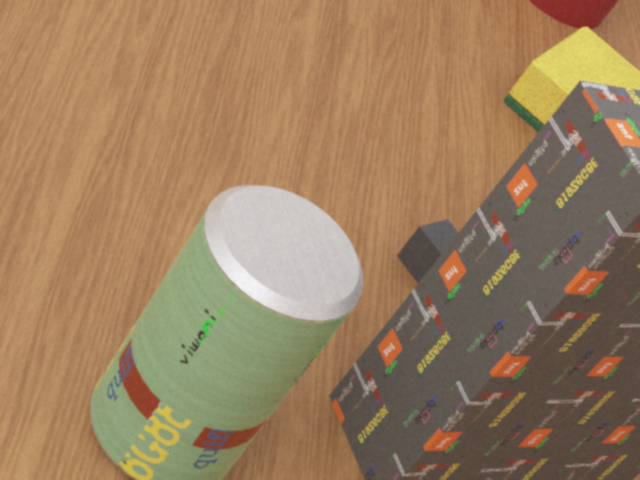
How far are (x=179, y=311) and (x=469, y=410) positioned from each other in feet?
0.449

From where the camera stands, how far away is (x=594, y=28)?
1.075 meters

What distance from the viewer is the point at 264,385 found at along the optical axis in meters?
0.540

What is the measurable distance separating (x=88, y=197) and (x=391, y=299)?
0.166 metres

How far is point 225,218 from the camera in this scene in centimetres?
52.5

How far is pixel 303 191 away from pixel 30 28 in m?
0.166

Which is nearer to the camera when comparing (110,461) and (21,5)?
(110,461)

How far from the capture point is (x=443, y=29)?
3.157 ft

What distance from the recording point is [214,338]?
0.525 meters

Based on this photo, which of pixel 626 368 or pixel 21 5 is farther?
pixel 21 5

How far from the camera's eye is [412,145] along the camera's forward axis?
84.8 centimetres

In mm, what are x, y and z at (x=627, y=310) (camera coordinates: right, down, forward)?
(123, 28, 575)

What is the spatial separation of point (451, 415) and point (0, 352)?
18.8 centimetres

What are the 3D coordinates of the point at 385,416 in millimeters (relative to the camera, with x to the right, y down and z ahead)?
(29, 78, 634)

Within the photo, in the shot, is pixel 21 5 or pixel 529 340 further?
pixel 21 5

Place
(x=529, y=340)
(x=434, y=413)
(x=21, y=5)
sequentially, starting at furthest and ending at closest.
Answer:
(x=21, y=5) > (x=434, y=413) > (x=529, y=340)

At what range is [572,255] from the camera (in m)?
0.545

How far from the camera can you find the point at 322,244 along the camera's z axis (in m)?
0.542

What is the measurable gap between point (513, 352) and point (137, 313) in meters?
0.177

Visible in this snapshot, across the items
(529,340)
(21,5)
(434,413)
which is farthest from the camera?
(21,5)

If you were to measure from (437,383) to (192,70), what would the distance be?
0.270 m

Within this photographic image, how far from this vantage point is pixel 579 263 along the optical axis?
54.2 centimetres

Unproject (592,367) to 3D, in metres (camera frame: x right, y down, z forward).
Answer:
(0.114, 0.054, 0.604)
